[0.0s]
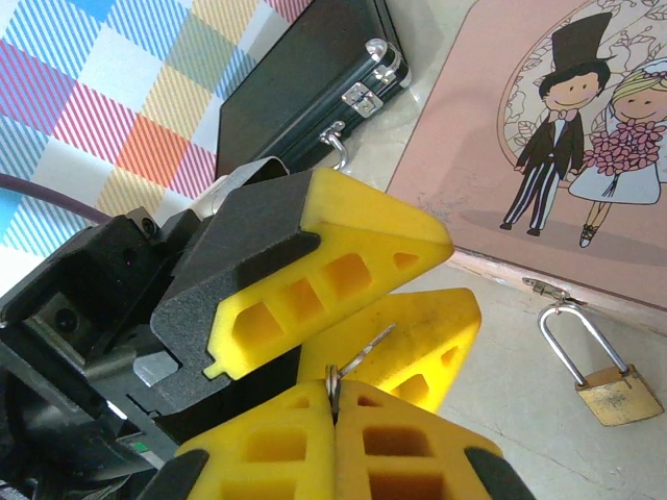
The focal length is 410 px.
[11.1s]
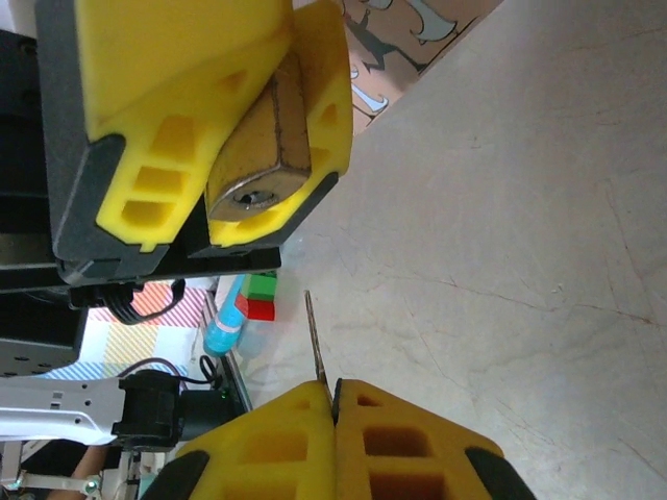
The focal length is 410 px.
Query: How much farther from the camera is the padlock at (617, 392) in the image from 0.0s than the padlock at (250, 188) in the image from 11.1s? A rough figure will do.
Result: 13 cm
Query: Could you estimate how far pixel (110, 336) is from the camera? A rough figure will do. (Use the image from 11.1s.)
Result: about 77 cm
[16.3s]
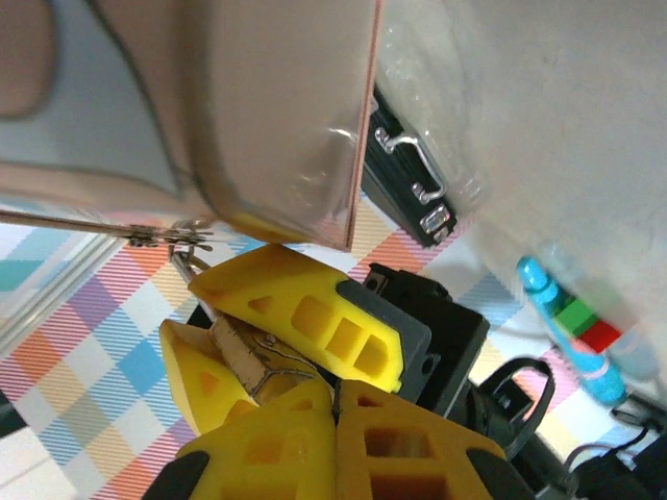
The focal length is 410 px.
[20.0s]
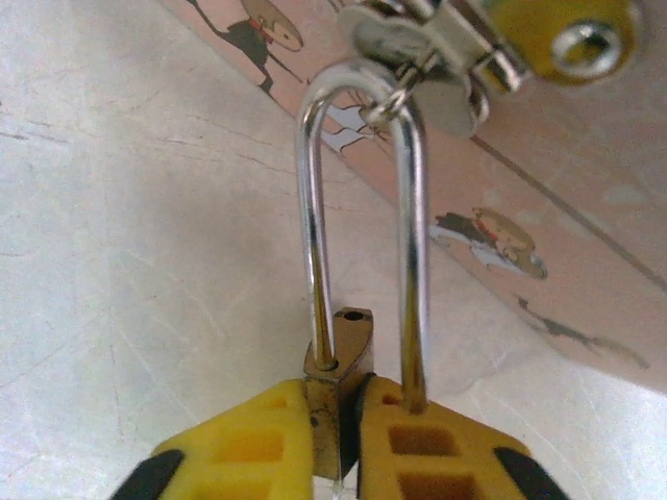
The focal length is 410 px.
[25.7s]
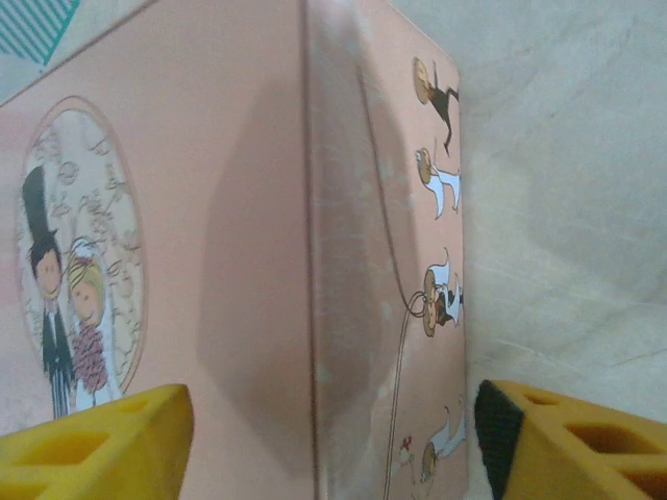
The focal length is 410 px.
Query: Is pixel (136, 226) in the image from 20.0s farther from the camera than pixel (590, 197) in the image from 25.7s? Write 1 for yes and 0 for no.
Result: 0
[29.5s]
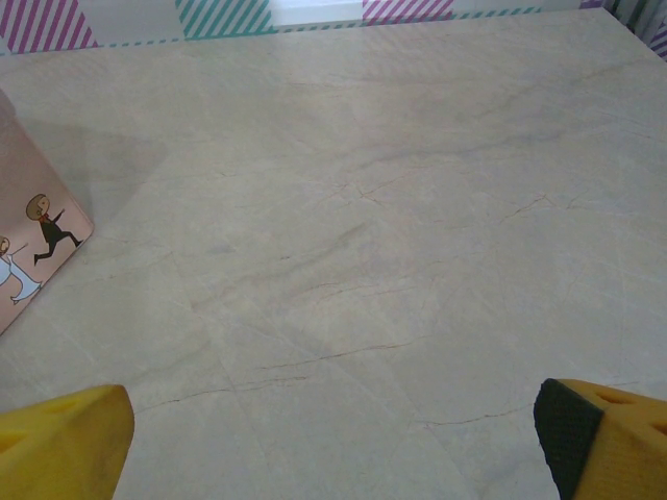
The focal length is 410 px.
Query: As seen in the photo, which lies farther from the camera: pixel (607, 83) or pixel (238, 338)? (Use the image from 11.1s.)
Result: pixel (238, 338)
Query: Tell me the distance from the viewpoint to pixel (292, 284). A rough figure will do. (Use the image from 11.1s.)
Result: about 44 cm
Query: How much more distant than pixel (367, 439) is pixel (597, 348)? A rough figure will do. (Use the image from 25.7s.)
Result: about 3 cm
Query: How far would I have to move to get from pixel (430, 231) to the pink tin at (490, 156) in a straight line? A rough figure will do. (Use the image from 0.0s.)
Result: about 16 cm
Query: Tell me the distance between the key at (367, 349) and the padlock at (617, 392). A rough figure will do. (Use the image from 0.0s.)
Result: about 17 cm
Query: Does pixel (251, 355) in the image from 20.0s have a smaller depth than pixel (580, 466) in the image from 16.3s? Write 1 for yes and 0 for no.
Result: 1
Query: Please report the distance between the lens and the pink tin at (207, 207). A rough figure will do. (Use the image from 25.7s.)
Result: about 10 cm
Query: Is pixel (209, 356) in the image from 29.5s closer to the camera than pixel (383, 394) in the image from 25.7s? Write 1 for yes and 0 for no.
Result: 0
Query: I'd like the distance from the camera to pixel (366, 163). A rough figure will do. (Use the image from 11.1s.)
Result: about 34 cm
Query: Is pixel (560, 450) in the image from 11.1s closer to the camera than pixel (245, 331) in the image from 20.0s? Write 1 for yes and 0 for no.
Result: 0
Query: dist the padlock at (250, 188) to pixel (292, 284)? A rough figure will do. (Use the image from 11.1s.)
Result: about 36 cm
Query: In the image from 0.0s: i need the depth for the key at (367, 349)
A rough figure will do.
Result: about 11 cm
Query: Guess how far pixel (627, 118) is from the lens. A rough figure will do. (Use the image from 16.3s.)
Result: about 18 cm
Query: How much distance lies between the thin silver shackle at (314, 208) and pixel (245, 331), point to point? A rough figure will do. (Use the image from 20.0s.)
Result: about 5 cm
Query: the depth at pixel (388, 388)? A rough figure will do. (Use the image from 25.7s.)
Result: about 10 cm
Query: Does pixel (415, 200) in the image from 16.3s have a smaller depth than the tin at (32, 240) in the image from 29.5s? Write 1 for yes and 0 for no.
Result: 0
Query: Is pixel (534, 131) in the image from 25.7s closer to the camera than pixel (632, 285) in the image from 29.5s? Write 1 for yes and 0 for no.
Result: 1
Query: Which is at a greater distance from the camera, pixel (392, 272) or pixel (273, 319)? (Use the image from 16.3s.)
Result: pixel (392, 272)
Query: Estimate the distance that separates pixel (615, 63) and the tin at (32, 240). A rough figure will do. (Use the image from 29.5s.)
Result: about 40 cm
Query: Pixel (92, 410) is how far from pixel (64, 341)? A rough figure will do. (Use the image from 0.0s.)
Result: about 2 cm
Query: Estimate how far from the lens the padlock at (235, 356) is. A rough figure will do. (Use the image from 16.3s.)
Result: about 10 cm
